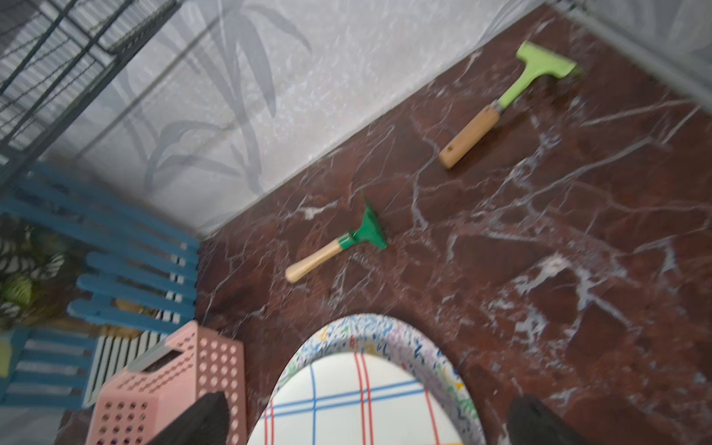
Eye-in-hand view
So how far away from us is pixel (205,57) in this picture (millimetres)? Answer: 440 mm.
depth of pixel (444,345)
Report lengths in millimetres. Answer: 290 mm.
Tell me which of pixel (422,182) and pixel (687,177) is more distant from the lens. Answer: Pixel (422,182).
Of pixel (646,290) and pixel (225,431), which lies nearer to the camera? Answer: Pixel (225,431).
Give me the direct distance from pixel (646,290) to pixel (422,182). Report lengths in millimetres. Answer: 242 mm.
